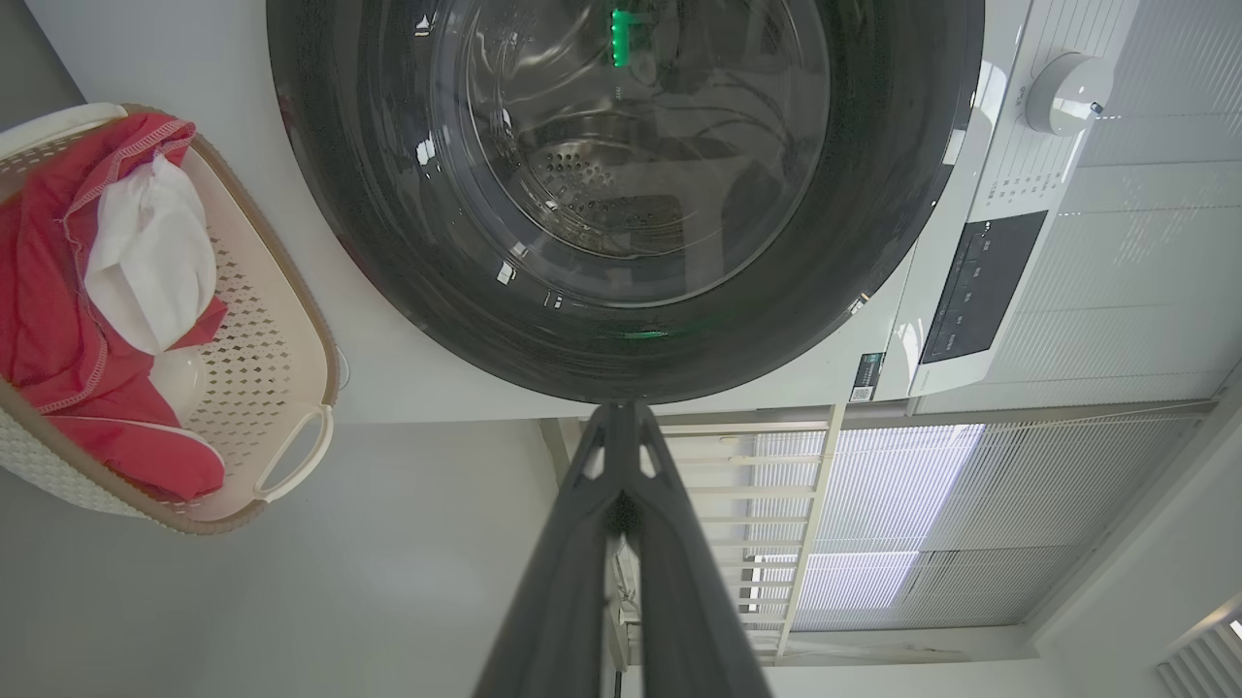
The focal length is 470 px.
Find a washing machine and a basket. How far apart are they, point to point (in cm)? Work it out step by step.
Washing machine: at (696, 205), depth ≈ 41.2 cm
Basket: at (269, 357), depth ≈ 46.9 cm
Difference across the image ≈ 44.4 cm
Depth difference = 46.9 - 41.2 = 5.7 cm
Distance = sqrt(difference across the image^2 + depth difference^2) = sqrt(44.4^2 + 5.7^2) = 44.8 cm
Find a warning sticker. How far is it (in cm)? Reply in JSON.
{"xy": [873, 360], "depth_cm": 47.7}
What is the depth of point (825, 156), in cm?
35.1
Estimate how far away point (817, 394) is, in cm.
50.2
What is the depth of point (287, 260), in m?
0.43
